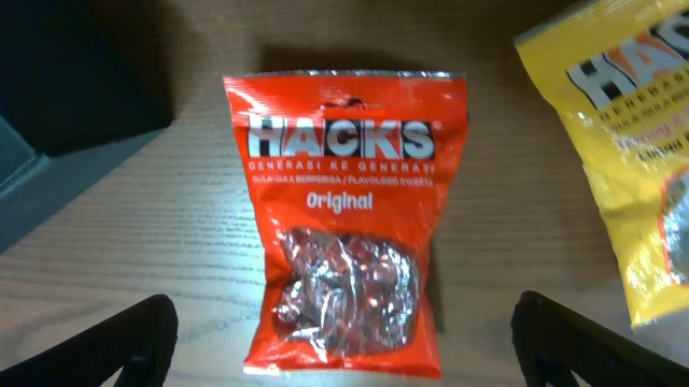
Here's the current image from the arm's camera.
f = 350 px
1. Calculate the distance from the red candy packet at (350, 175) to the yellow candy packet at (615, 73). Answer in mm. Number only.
120
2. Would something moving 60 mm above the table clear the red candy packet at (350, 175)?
Yes
